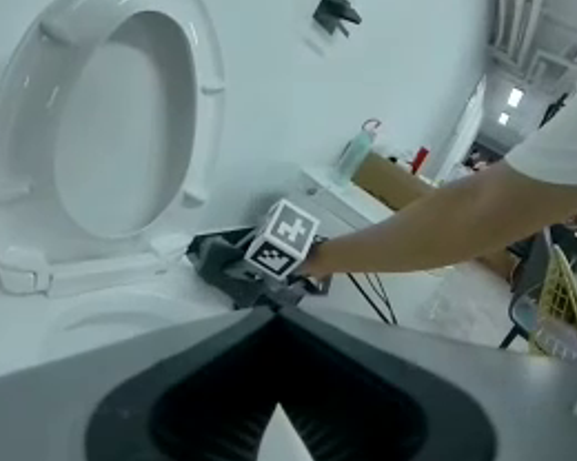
Please determine how far apart the point at (387, 3) and the point at (154, 69) are. Answer in m.
=> Roughly 1.316 metres.
How much distance separates the camera from the point at (36, 167)? Answer in m.
=> Roughly 0.313 metres.
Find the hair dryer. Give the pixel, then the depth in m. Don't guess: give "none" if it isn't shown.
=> none
Is a toilet visible?
=> Yes.
